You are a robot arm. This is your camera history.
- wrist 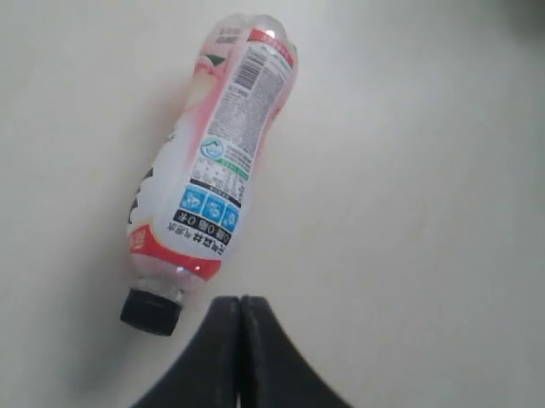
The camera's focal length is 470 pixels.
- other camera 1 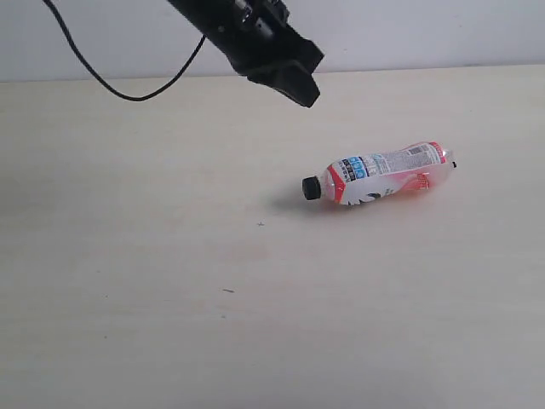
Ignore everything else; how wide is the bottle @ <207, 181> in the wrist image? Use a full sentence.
The real width of the bottle @ <207, 181> in the wrist image is roughly 5.6cm.

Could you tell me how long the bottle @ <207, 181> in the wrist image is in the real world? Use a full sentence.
The object referred to as the bottle @ <207, 181> in the wrist image is roughly 20.2cm long.

